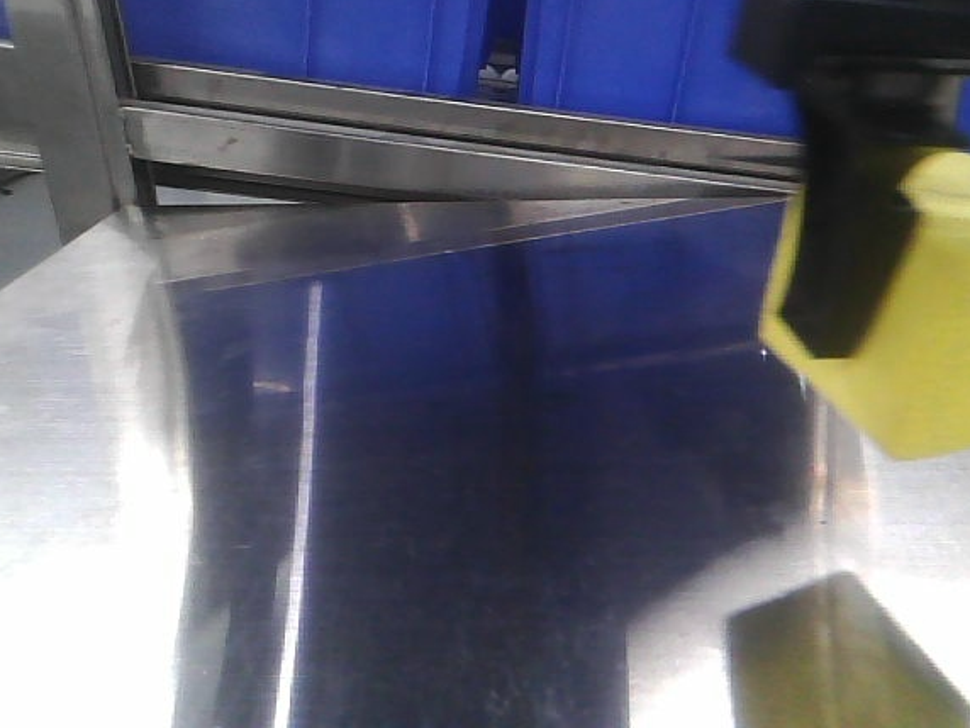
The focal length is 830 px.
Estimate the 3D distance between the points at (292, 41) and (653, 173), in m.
0.321
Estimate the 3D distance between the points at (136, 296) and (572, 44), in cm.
41.4
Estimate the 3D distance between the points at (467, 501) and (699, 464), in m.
0.093
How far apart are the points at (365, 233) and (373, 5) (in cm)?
18.8
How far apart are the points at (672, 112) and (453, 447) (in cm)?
46.3
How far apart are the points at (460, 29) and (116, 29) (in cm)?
26.7
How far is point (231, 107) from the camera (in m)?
0.680
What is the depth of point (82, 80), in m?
0.617
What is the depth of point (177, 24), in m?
0.696
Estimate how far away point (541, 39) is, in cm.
69.5
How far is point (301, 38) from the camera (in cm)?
69.6
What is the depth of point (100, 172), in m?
0.646
